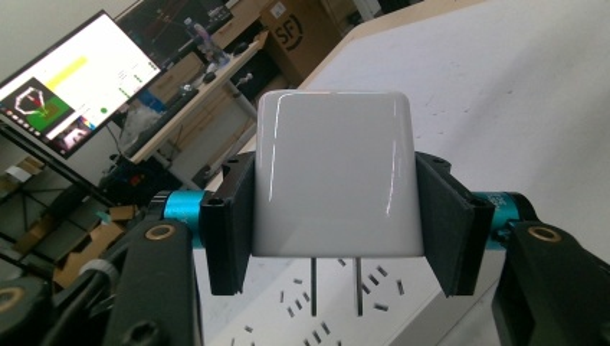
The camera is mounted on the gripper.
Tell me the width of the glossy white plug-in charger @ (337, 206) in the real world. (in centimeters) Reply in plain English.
The glossy white plug-in charger @ (337, 206) is approximately 4.0 cm in width.
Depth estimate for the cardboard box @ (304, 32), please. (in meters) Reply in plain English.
The cardboard box @ (304, 32) sits 2.505 m from the camera.
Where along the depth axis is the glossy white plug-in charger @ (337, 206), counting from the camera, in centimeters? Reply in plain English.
The glossy white plug-in charger @ (337, 206) appears at a camera distance of 7.6 cm.
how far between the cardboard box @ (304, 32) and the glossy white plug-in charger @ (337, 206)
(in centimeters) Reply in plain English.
The real-world distance between the cardboard box @ (304, 32) and the glossy white plug-in charger @ (337, 206) is approximately 268.2 cm.
